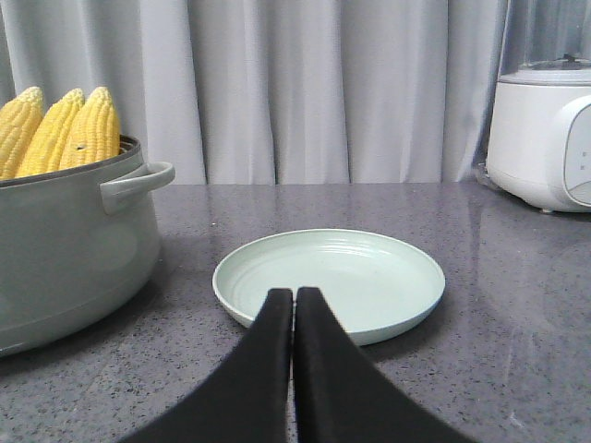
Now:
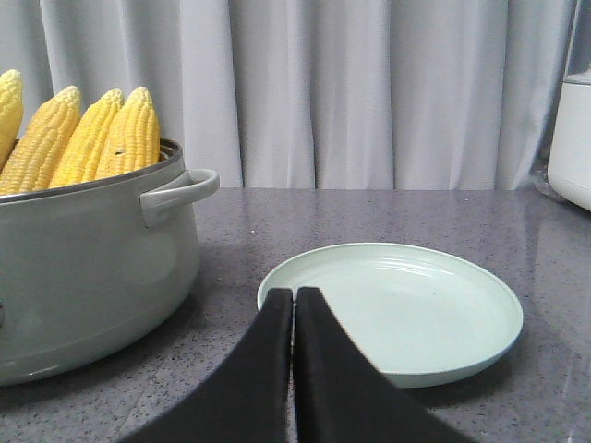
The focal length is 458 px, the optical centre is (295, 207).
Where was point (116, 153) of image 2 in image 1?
[78, 148]
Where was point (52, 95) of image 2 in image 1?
[14, 95]
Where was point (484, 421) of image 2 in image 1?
[406, 372]
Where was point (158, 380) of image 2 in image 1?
[120, 353]
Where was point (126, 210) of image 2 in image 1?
[86, 199]
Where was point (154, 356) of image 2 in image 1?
[117, 333]
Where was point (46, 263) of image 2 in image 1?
[13, 246]
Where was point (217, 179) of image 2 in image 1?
[172, 170]
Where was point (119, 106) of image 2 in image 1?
[80, 105]
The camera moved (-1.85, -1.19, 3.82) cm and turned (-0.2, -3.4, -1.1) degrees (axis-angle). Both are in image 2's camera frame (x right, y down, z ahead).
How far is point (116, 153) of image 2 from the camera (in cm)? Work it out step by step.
Match in image 1: (78, 148)
Lens distortion: small
With the camera's turn undone = (78, 148) rotated by (0.2, 3.4, 1.1) degrees = (111, 144)
Parallax in y = 144 - 153 = -9 px, too small to triangulate
Depth by eye ≈ 37.3 cm
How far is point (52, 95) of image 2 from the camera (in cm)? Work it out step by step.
Match in image 1: (14, 95)
Lens distortion: small
With the camera's turn undone = (14, 95) rotated by (0.2, 3.4, 1.1) degrees = (52, 92)
Parallax in y = 92 - 95 = -3 px, too small to triangulate
Depth by eye ≈ 79.7 cm
